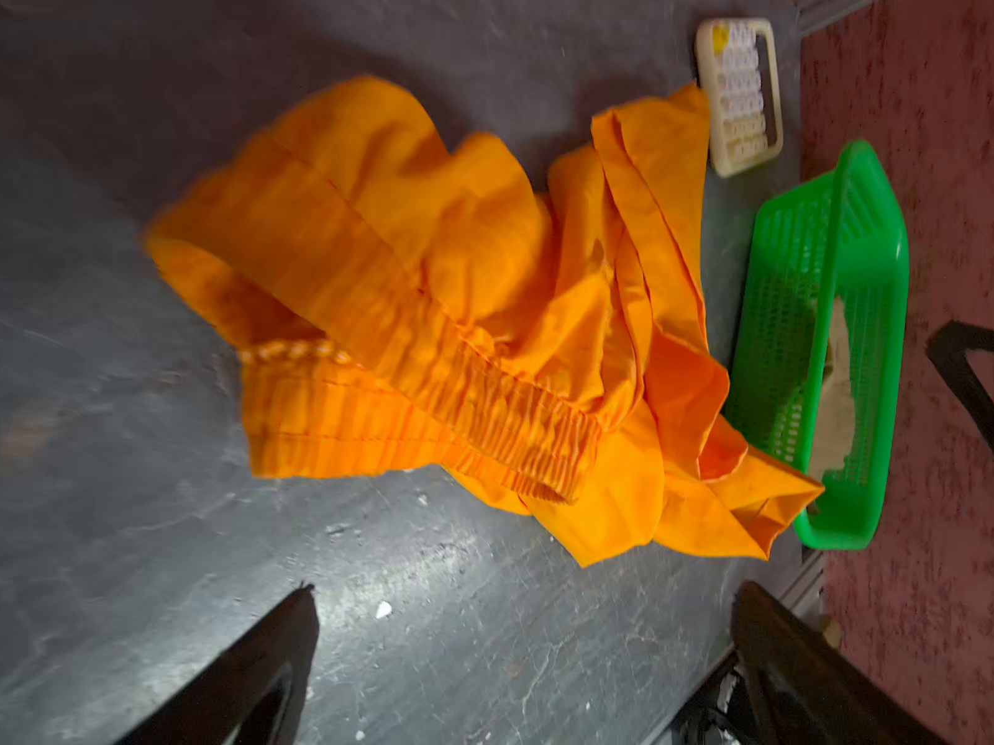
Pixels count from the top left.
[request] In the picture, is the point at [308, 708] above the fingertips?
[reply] No.
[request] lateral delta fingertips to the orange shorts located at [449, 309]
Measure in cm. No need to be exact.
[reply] Something like 3 cm to the left.
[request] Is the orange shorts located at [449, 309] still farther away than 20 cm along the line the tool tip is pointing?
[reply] No.
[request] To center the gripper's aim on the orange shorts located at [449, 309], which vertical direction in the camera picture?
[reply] Up from the camera's view.
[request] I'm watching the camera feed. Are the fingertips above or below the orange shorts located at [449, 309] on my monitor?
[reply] The fingertips appear below the orange shorts located at [449, 309] in the photo.
